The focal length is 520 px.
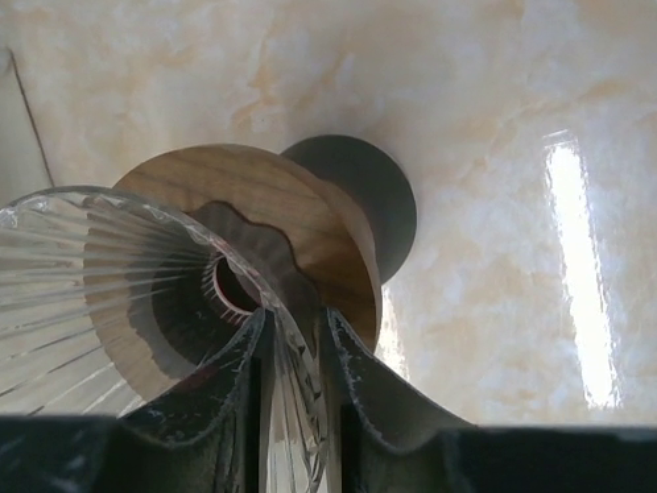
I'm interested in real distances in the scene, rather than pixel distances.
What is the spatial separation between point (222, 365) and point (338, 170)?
184mm

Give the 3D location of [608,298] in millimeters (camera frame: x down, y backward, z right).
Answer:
(27, -268, 144)

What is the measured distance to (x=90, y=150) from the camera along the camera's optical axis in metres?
0.324

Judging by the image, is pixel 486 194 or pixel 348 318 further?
pixel 486 194

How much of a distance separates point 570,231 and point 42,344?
0.240 meters

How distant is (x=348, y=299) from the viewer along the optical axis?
0.155 meters

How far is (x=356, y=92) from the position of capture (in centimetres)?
27.2

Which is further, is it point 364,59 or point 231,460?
point 364,59

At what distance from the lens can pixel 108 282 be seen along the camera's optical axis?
6.75 inches

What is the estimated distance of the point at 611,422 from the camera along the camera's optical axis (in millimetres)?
285

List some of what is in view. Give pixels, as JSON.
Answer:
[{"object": "ribbed glass funnel", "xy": [61, 295]}]

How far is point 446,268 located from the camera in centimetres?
28.5

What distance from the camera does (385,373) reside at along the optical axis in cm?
9.6

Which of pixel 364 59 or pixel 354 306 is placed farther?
pixel 364 59

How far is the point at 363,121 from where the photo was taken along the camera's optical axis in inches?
10.82

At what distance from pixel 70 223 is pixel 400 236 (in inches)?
6.66

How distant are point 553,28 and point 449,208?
0.097 m

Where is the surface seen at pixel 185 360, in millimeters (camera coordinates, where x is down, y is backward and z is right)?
(41, -185, -52)
